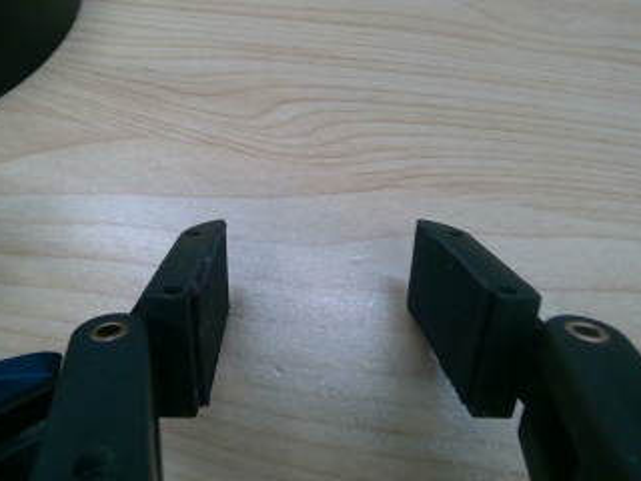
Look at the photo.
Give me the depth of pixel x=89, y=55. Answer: 15.2 cm
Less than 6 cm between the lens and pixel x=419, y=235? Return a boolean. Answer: false
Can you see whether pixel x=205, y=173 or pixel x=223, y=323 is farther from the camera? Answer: pixel x=205, y=173
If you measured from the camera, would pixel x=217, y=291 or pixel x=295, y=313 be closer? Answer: pixel x=217, y=291
